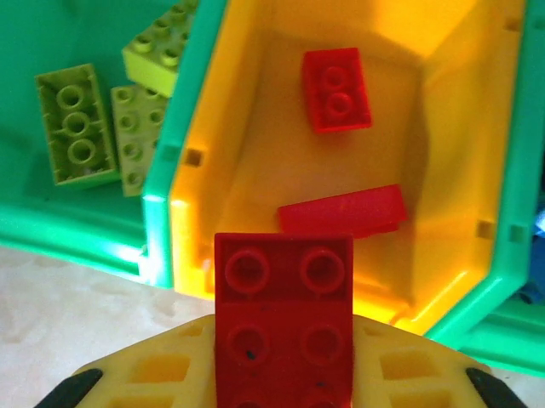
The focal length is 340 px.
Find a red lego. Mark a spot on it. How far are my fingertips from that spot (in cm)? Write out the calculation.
Where the fingertips would meet: at (274, 333), depth ≈ 9.3 cm
Red lego: at (284, 353), depth ≈ 7.1 cm
Ahead = object depth - fingertip depth = 7.1 - 9.3 = -2.2 cm
Right of the fingertips ≈ 0.2 cm
Down from the fingertips ≈ -0.4 cm
Distance = sqrt(ahead^2 + right^2 + down^2) = sqrt((-2.2)^2 + 0.2^2 + (-0.4)^2) = 2.2 cm
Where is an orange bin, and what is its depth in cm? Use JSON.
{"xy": [439, 59], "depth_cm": 18.8}
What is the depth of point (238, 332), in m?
0.071
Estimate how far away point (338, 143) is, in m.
0.205
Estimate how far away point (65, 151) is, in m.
0.183
